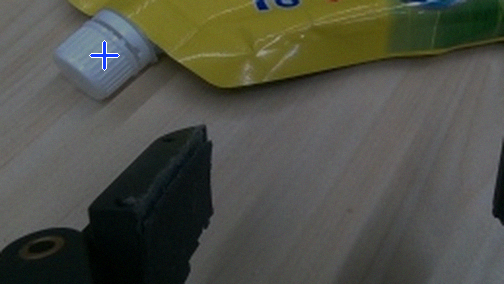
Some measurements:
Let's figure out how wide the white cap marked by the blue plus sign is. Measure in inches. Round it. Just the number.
1
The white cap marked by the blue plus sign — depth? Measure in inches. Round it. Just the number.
5
